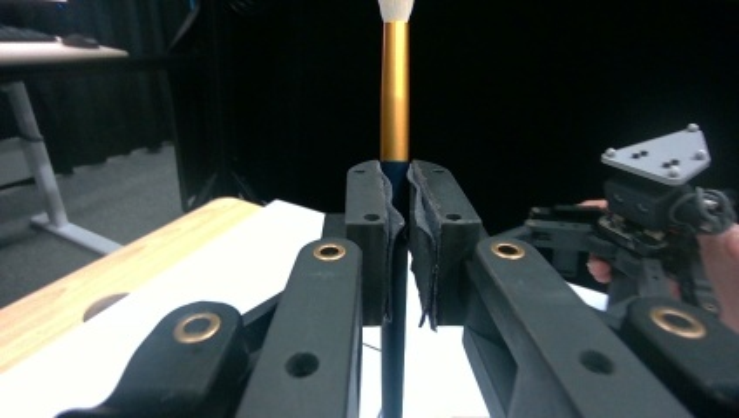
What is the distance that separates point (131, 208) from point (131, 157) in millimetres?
696

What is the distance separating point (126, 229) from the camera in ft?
5.221

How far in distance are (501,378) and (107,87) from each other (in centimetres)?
249.4

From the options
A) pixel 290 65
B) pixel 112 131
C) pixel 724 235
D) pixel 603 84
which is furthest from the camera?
pixel 112 131

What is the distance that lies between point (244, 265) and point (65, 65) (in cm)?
88.2

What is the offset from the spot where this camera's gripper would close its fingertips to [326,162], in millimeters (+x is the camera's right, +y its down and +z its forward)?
(-128, -130, 929)

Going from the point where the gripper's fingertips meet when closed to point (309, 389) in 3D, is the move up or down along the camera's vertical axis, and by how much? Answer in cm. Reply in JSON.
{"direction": "down", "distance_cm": 2.0}

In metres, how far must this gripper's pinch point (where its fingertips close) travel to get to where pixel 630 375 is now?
0.071

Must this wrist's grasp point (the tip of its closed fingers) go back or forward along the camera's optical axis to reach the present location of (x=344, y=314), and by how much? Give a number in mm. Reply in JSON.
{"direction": "back", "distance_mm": 53}

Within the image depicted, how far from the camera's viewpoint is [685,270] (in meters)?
0.232

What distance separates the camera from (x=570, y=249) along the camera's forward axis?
29.1 cm

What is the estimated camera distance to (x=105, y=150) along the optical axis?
6.870 feet

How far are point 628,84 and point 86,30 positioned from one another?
2.264 metres

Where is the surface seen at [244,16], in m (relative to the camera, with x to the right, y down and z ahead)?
(-0.367, -0.567, 1.105)

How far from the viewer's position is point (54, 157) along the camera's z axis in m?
1.881

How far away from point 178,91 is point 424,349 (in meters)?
1.248

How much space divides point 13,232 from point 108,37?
3.506 ft

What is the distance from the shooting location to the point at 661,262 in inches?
9.63

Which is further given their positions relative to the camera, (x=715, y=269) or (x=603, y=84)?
(x=603, y=84)

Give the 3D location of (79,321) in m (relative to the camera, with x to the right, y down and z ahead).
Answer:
(-0.265, 0.102, 0.342)

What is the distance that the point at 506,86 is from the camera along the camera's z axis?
2.417 feet

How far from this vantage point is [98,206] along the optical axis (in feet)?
5.670

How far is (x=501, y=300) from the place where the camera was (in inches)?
2.54

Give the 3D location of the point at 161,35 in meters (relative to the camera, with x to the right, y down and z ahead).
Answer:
(-1.199, -1.000, 2.159)

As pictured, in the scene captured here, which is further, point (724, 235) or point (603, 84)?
point (603, 84)

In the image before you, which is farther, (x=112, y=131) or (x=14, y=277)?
(x=112, y=131)

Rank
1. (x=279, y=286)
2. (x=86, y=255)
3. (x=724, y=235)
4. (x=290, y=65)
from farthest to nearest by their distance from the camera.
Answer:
(x=86, y=255) → (x=290, y=65) → (x=279, y=286) → (x=724, y=235)
